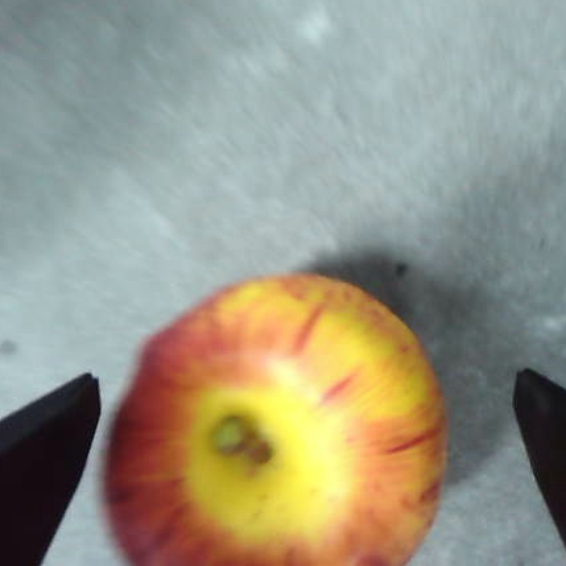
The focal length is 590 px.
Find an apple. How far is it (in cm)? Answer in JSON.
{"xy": [277, 428], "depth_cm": 10.3}
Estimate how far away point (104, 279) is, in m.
0.179
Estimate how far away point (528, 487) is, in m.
0.155
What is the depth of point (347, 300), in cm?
11.5
